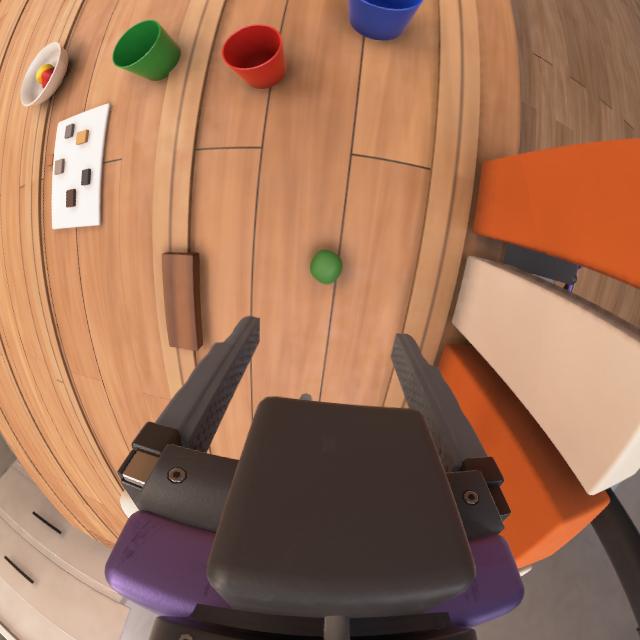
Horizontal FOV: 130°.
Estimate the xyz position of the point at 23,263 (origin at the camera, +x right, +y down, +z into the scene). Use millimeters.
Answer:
(-634, -121, 355)

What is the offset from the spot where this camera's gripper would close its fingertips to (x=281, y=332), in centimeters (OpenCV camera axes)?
(-5.7, 0.7, 22.0)

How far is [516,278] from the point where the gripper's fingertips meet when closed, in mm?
204

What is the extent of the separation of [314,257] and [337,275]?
0.035 metres

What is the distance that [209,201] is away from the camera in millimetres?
323

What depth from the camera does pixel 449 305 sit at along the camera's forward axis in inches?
14.02

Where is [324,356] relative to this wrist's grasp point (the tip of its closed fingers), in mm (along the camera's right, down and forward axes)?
(2, 41, 232)

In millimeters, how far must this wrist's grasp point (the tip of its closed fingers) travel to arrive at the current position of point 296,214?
215

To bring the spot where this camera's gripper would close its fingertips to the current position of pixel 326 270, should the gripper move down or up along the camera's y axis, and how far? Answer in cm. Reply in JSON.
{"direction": "up", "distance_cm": 6.7}

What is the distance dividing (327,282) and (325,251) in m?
0.037

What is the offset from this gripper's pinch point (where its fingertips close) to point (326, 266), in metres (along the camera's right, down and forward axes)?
(0.003, -0.072, 0.151)

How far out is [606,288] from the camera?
43.89 inches

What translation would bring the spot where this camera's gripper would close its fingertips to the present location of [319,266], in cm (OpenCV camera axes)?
(-0.5, -7.2, 15.3)

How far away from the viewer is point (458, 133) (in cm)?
27.0

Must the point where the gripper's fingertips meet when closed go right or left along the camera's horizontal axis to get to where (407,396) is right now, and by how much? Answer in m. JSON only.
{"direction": "right", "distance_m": 0.038}

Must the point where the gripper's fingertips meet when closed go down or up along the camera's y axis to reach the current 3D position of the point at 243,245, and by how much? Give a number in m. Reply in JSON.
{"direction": "up", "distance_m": 0.106}

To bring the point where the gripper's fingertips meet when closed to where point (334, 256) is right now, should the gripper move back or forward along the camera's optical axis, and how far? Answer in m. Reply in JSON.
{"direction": "forward", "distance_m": 0.153}

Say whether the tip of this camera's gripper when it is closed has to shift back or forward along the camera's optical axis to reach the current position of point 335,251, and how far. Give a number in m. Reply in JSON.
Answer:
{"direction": "forward", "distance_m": 0.176}

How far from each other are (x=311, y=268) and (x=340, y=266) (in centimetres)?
3.4

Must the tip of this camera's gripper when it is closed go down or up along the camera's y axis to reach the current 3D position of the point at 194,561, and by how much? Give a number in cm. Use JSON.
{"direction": "down", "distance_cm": 3.1}
